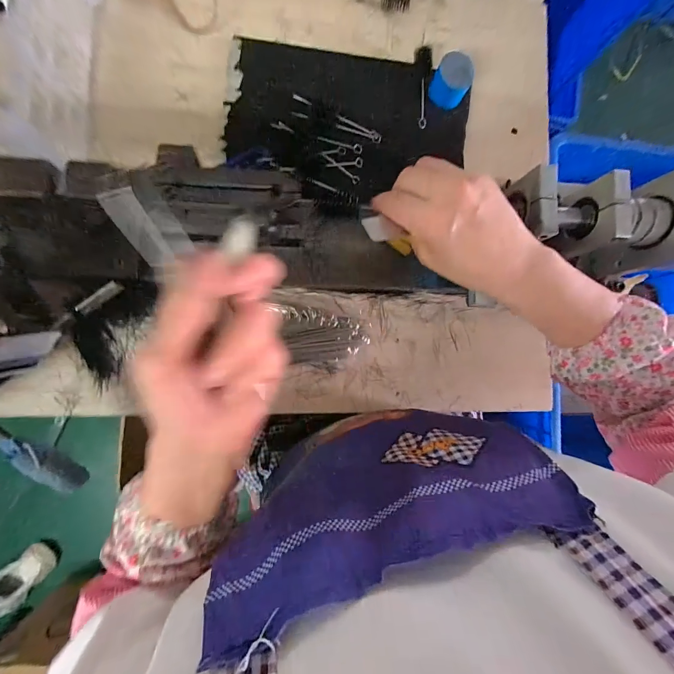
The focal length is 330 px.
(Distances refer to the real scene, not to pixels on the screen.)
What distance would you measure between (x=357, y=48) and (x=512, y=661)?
611 millimetres

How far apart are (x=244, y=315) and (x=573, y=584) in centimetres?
21.0

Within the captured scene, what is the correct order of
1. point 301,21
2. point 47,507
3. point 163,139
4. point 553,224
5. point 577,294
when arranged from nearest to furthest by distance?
1. point 577,294
2. point 553,224
3. point 163,139
4. point 301,21
5. point 47,507

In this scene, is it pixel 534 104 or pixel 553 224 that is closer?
pixel 553 224

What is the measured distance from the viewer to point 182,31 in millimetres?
419

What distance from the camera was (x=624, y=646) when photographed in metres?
0.135

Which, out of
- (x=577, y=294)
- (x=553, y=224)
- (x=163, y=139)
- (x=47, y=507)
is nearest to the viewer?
(x=577, y=294)

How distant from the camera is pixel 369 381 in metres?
0.437

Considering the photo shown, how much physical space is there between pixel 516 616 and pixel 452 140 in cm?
50.1

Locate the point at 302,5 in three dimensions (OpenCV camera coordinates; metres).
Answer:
(-0.047, -0.452, 0.448)

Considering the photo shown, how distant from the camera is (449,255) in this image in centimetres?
24.3

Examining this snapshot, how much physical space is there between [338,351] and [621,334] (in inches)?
10.92

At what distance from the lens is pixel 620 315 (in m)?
0.247

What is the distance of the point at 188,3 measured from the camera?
1.350 ft

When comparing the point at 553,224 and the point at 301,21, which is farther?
the point at 301,21

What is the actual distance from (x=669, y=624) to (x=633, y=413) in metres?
0.181

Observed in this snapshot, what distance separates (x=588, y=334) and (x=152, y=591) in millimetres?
371

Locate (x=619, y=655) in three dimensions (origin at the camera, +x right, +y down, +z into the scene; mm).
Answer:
(113, 127, 131)

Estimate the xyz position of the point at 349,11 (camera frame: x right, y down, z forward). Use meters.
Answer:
(0.017, -0.451, 0.455)

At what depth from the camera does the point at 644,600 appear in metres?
0.148

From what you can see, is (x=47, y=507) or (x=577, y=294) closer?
(x=577, y=294)

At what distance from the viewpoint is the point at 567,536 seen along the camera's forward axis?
7.04 inches

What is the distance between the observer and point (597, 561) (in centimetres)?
16.4
